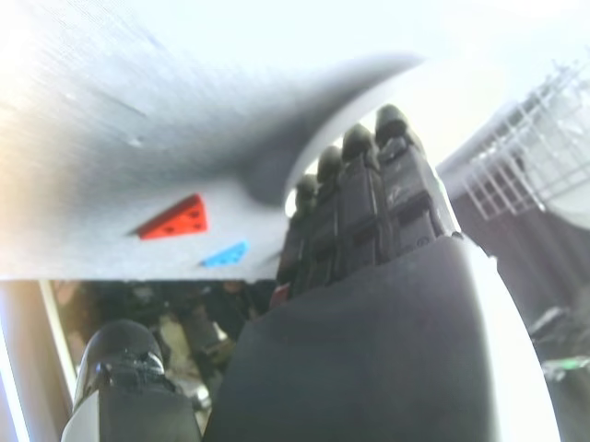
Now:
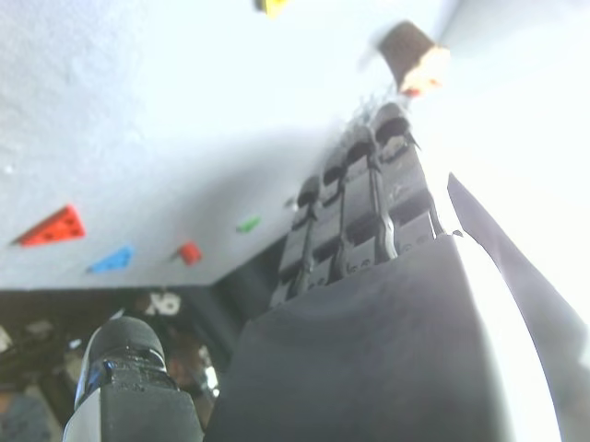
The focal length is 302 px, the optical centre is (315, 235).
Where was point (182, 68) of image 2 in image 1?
[381, 2]
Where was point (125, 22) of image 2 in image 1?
out of view
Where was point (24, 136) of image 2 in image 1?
[159, 95]
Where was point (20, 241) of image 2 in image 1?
[139, 233]
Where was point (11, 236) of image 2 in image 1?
[131, 225]
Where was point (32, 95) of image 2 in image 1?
[179, 23]
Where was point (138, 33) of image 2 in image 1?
out of view
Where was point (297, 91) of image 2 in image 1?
[489, 58]
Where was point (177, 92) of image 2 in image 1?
[359, 44]
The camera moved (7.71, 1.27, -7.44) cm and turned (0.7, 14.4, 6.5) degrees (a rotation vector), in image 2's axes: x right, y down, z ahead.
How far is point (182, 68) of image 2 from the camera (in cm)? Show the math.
Match in image 1: (381, 2)
Lens distortion: small
Corrected for the turn = (381, 2) rotated by (-0.7, -14.4, -6.5) degrees = (278, 9)
Parallax in x = 278 − 182 = 96 px
Pixels from centre = 278 − 315 = -37 px
Depth = (focal length × move right − pixels from centre × move ahead) ÷ parallax = (302 × 7.71 − (-37) × (-7.44)) ÷ 96 = (2328.42 − 275.28) ÷ 96 = 2053.14 ÷ 96 = 21.4 cm
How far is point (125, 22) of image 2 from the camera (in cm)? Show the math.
Match in image 1: out of view, so can't triangulate
Estimated depth ≈ 16.4 cm
